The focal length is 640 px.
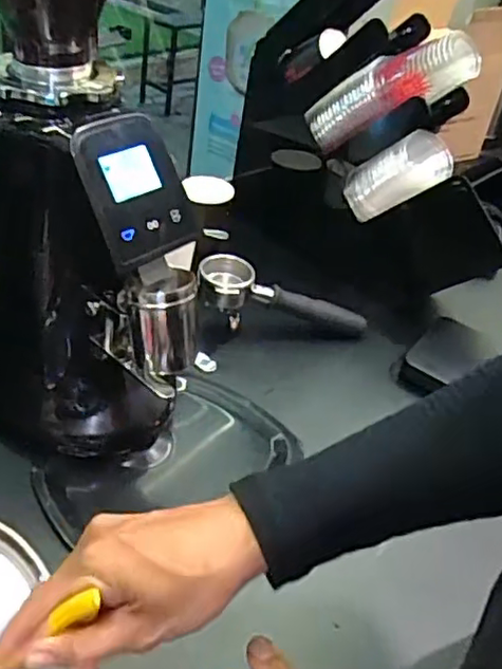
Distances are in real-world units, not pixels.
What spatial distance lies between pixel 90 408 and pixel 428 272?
663mm

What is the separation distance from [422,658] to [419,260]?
66.0cm

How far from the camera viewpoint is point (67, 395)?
59.4 centimetres

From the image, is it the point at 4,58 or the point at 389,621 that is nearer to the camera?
the point at 4,58

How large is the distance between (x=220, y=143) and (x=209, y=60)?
25.8 cm

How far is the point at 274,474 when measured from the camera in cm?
40.1

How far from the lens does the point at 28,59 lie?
0.463 meters

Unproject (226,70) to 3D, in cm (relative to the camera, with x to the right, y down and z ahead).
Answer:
(-7.8, -82.1, 191.3)

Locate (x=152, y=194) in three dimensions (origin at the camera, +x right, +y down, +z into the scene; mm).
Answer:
(-79, -112, 497)

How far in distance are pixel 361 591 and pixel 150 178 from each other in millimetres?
383

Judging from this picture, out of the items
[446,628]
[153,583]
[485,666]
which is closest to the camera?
[153,583]

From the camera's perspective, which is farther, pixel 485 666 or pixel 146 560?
pixel 485 666

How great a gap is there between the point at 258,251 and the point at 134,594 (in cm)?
72.0

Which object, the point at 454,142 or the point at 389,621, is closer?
the point at 389,621

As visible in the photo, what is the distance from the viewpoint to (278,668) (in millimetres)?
403

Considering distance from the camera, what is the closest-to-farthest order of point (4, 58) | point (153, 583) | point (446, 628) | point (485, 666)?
point (153, 583) → point (485, 666) → point (4, 58) → point (446, 628)

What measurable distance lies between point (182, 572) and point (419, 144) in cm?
64.8

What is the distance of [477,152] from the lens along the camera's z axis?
4.589ft

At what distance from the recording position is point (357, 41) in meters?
0.802

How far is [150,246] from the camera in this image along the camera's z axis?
1.611 ft

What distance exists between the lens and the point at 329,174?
3.450 ft

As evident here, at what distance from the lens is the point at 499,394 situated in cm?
40.1

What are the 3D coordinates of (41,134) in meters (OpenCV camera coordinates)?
(-0.160, -0.153, 0.468)
